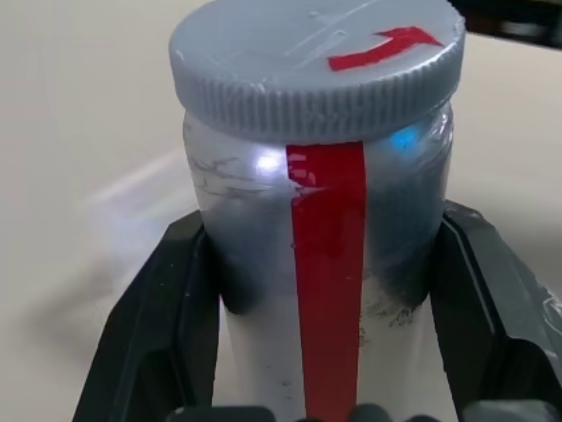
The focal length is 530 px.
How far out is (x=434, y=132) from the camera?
0.275 ft

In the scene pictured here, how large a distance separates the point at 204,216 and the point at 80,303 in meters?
0.151

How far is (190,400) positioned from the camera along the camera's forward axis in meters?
0.085

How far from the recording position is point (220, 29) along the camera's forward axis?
0.087 meters

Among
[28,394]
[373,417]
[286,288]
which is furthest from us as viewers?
[28,394]

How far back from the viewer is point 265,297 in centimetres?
9.9

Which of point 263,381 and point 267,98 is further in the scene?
point 263,381

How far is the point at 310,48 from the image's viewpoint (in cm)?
8.0

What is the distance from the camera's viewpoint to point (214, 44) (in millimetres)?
83

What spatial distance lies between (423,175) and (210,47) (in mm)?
40

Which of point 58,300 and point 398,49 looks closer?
point 398,49

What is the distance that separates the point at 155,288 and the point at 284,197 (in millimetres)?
28

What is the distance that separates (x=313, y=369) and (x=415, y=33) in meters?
0.067

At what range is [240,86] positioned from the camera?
7.3cm

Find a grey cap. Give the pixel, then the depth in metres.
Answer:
(316, 44), 0.081 metres

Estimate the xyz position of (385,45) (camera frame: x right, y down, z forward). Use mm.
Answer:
(16, -25, 79)

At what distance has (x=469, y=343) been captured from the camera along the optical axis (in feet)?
0.292

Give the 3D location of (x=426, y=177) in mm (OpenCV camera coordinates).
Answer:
(24, -6, 87)
